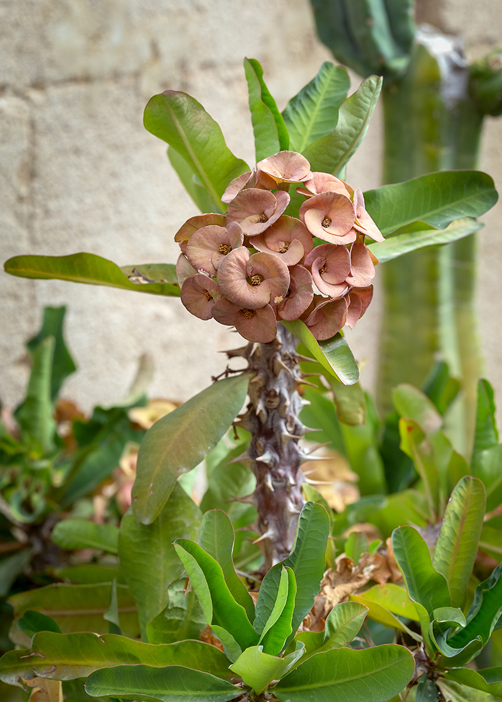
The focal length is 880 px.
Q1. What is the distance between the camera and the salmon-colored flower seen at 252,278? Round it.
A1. Approx. 18 inches

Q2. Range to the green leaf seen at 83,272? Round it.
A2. Approx. 21 inches

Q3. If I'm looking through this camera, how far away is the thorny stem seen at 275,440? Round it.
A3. Approx. 21 inches

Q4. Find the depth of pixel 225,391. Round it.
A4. Approx. 20 inches

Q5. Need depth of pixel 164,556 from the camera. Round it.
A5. Approx. 21 inches

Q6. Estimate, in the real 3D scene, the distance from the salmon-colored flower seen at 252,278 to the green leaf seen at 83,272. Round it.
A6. Approx. 5 inches

